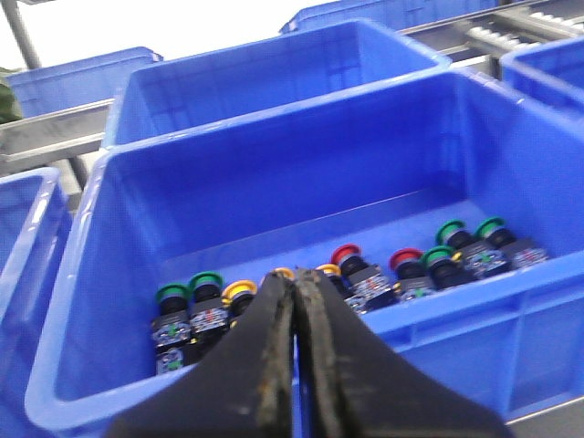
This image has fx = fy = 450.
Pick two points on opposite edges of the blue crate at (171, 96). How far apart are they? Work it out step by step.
Real size ~ 43.1 cm
Edge pixels: (111, 110), (414, 41)
Size in pixels = sqrt((414 - 111)**2 + (110 - 41)**2) = 311 px
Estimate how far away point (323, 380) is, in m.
0.078
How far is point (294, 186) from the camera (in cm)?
55.4
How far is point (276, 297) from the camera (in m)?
0.105
